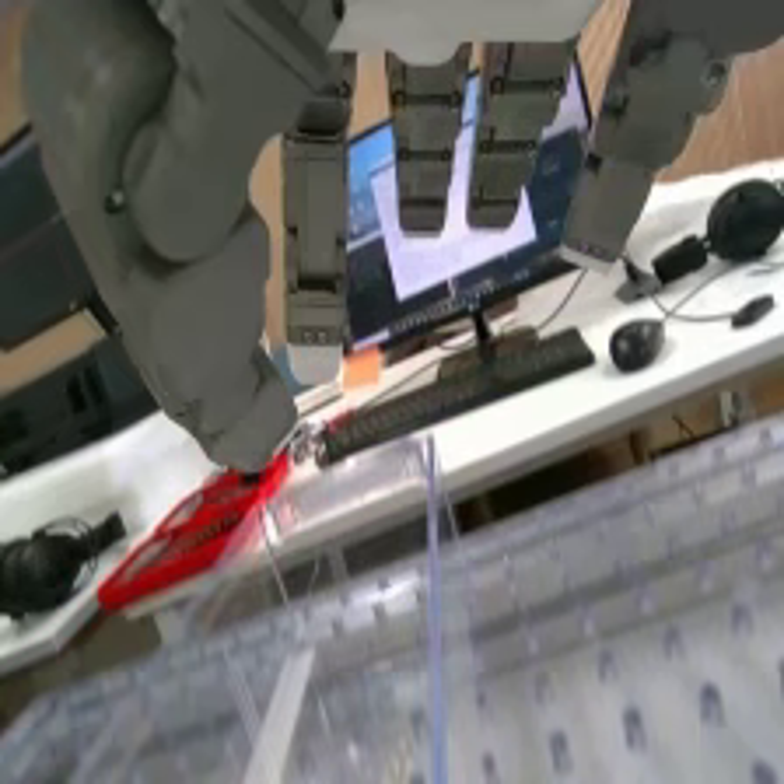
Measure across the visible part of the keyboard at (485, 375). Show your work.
Real span ≈ 45.5 cm
Edges: (325, 436), (581, 340)
Span in pixels = √((581 − 325)² + (436 − 340)²) = 273 px
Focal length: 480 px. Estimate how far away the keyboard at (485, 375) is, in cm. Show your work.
Distance = focal length × real span / span in pixels = 480 × 45.5 / 273 = 80.0 cm
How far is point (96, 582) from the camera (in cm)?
72.9
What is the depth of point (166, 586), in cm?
59.8
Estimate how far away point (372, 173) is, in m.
0.938
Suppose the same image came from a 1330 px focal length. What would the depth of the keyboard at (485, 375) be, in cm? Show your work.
Distance = focal length × real span / span in pixels = 1330 × 45.5 / 273 = 221.7 cm
